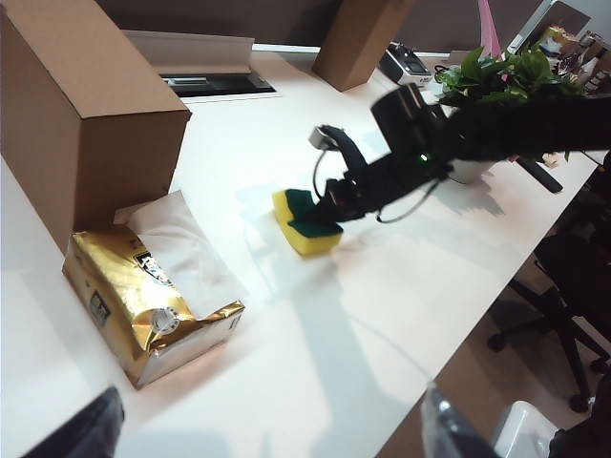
Query: Where, right or left, would the tissue pack be in a top-bottom flipped copy of the picture?
Result: Left
Query: After a quarter turn to the left, which edge would the tissue pack be closer to, the top or bottom?
Result: Bottom
